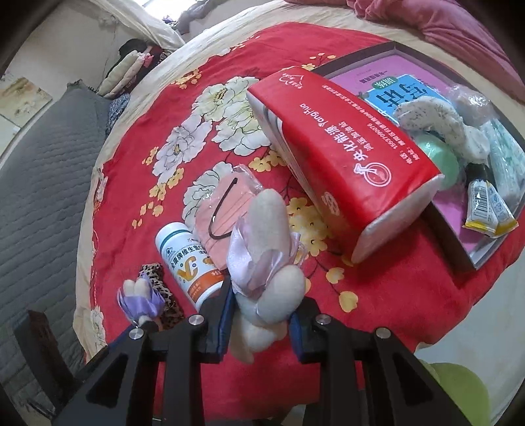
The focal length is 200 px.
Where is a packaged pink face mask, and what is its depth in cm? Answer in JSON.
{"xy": [219, 210], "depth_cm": 21.7}
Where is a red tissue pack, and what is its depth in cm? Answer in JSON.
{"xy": [369, 181], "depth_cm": 9.3}
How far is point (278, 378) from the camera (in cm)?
14.2
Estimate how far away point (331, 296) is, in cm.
14.8
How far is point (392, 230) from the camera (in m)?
0.117
